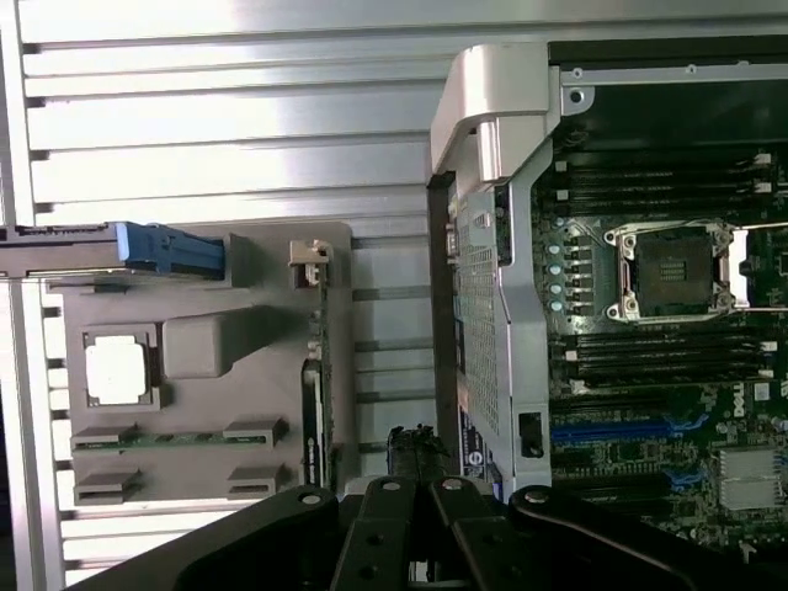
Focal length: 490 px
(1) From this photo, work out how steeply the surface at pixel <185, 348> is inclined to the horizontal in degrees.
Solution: 2
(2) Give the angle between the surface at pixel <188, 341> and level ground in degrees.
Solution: 2
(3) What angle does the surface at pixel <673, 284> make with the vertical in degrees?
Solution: 90
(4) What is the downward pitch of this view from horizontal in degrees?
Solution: 88
